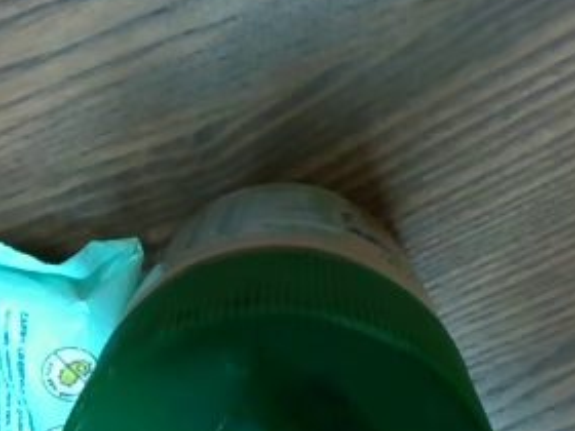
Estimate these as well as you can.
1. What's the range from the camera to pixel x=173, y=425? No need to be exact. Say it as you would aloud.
Nine centimetres
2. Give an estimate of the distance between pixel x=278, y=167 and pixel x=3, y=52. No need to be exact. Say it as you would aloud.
Seven centimetres
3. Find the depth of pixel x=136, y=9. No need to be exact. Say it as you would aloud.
Sixteen centimetres
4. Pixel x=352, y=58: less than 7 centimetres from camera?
No
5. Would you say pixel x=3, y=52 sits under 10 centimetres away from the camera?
No
